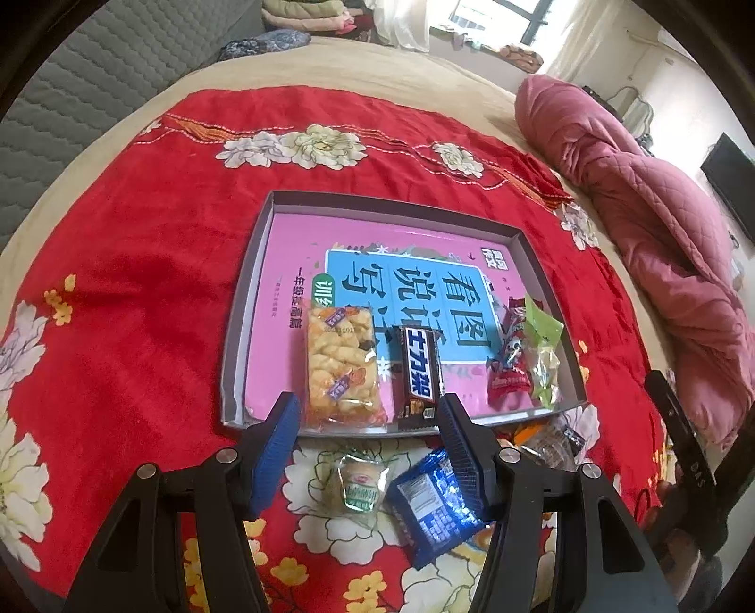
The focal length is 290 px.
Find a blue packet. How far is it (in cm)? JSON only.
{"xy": [434, 505], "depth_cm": 16.3}
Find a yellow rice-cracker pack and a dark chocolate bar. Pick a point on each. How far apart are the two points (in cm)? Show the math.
Yellow rice-cracker pack: at (340, 366), depth ≈ 18.5 cm
Dark chocolate bar: at (419, 373), depth ≈ 20.6 cm
Offset in the image plane ≈ 5.5 cm
Depth offset = 20.6 − 18.5 = 2.1 cm
Straight-line distance = √(offset in the image plane² + depth offset²) = √(5.5² + 2.1²) = 5.9 cm
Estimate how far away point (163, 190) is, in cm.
25.5
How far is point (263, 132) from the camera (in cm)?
34.6
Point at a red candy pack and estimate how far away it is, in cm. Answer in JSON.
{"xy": [507, 363], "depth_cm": 22.4}
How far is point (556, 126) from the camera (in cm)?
49.0
